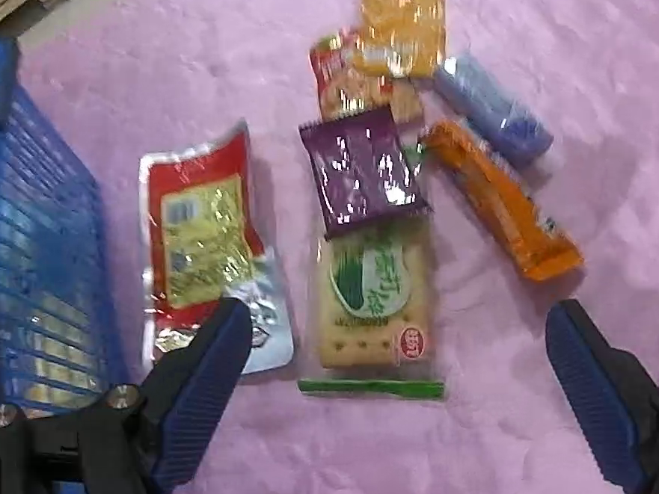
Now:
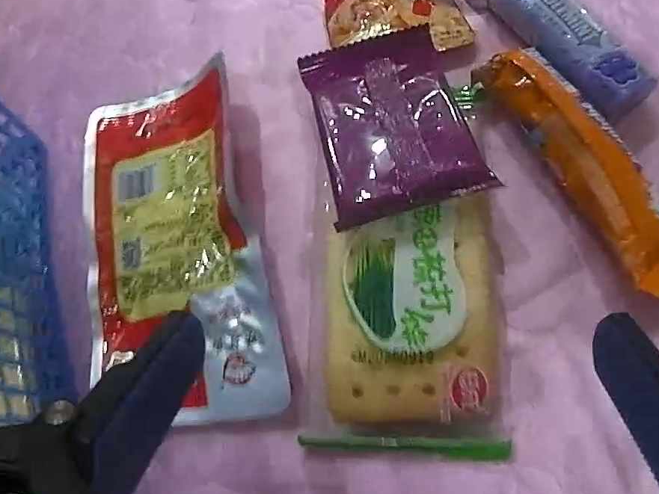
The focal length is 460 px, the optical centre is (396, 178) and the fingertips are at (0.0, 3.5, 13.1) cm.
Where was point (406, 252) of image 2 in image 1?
[370, 254]
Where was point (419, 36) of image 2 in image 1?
[383, 112]
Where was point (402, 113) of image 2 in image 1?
[370, 165]
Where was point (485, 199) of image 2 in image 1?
[424, 221]
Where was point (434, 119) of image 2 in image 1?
[391, 169]
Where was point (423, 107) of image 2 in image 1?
[384, 161]
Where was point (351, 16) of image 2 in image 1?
[336, 94]
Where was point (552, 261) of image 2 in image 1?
[473, 261]
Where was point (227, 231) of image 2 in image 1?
[250, 244]
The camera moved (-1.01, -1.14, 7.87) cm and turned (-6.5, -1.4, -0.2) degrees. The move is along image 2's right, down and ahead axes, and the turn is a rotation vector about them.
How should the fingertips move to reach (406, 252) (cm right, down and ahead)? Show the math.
Match in image 1: (370, 254)
Lens distortion: small
With the camera's turn undone = (370, 254) rotated by (6.5, 1.4, 0.2) degrees = (381, 201)
Disparity in y = 201 - 252 = -51 px
Pixels from centre = 201 - 178 = 23 px
Depth = (focal length × move down - pixels from centre × move ahead) / disparity = (460 × (-1.14) - 23 × 7.87) / (-51) = (-524.4 - 181.01) / (-51) = -705.41 / (-51) = 13.8 cm
Right of the camera = (x - centre x) × depth / focal length = (406 - 396) × 13.8 / 460 = 0.3 cm
Down from the camera = (y - centre y) × depth / focal length = (252 - 178) × 13.8 / 460 = 2.2 cm
Offset = (right, down, depth) - fingertips = (0.3, 2.2, 13.8) - (0.0, 3.5, 13.1) = (0.3, -1.3, 0.7) cm
Between the fingers? maybe
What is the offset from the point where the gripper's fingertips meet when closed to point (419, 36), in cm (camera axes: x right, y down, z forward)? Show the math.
Match in image 1: (383, 112)
Lens distortion: small
With the camera's turn undone = (383, 112) rotated by (6.5, 1.4, 0.2) degrees = (394, 58)
Disparity in x = 394 - 419 = -25 px
Pixels from centre = 394 - 396 = -2 px
Depth = (focal length × move right - pixels from centre × move ahead) / disparity = (460 × (-1.01) - (-2) × 7.87) / (-25) = (-464.6 - (-15.74)) / (-25) = -448.86 / (-25) = 18.0 cm
Right of the camera ≈ 0.9 cm
Down from the camera ≈ -5.8 cm
Offset = (right, down, depth) - fingertips = (0.9, -5.8, 18.0) - (0.0, 3.5, 13.1) = (0.9, -9.3, 4.9) cm
Between the fingers? no
